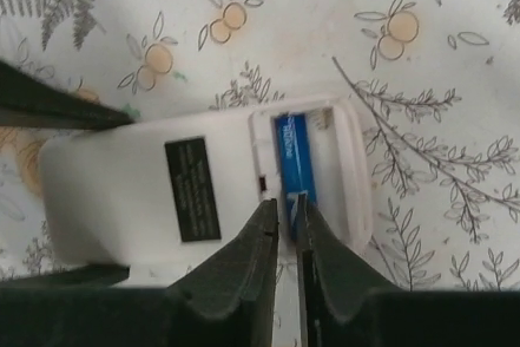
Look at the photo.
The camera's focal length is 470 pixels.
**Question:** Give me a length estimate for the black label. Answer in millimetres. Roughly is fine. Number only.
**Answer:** 36

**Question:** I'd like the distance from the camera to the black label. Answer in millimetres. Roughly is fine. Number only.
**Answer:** 163

